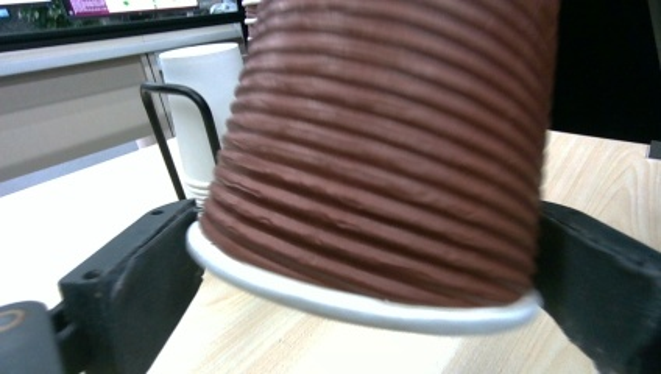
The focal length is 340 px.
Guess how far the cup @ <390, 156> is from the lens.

Approx. 5.8 cm.

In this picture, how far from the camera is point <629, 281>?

Approx. 6.2 cm.

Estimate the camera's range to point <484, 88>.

Approx. 6.0 cm.

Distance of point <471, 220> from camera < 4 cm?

No.

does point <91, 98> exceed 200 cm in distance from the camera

No.

